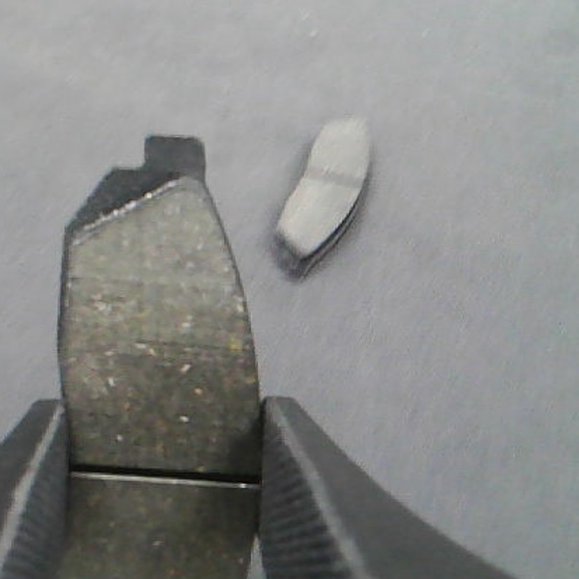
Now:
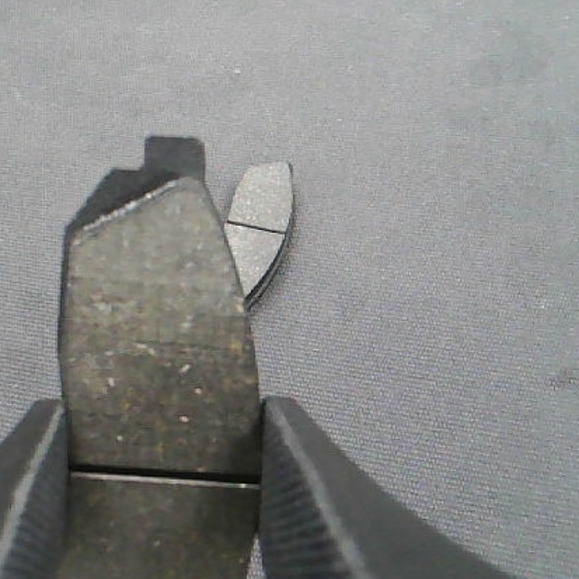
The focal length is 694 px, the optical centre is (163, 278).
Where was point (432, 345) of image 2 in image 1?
[505, 293]
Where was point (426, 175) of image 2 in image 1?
[501, 136]
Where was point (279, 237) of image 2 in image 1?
[356, 188]
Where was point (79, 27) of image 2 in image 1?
out of view
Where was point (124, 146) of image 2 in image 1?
[201, 102]
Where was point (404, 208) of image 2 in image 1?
[478, 165]
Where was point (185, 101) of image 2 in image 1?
[262, 60]
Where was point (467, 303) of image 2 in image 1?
[540, 256]
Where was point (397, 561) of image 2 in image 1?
on the gripper
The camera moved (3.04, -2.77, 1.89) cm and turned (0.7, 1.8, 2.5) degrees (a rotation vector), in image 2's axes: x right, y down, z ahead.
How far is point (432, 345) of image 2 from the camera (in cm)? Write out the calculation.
Same point in image 1: (505, 293)
Lens distortion: small
Corrected for the turn = (505, 293) rotated by (-0.7, -1.8, -2.5) degrees = (479, 287)
Disparity in y = 287 − 345 = -58 px
Pixels from centre = 287 − 278 = 9 px
Depth = (focal length × move down − pixels from centre × move ahead) / disparity = (694 × (-2.77) − 9 × 1.89) / (-58) = (-1922.38 − 17.01) / (-58) = -1939.39 / (-58) = 33.4 cm
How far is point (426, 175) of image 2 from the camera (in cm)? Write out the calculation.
Same point in image 1: (501, 136)
Lens distortion: small
Corrected for the turn = (501, 136) rotated by (-0.7, -1.8, -2.5) degrees = (467, 133)
Disparity in y = 133 − 175 = -42 px
Pixels from centre = 133 − 278 = -145 px
Depth = (focal length × move down − pixels from centre × move ahead) / disparity = (694 × (-2.77) − (-145) × 1.89) / (-42) = (-1922.38 − (-274.05)) / (-42) = -1648.33 / (-42) = 39.2 cm
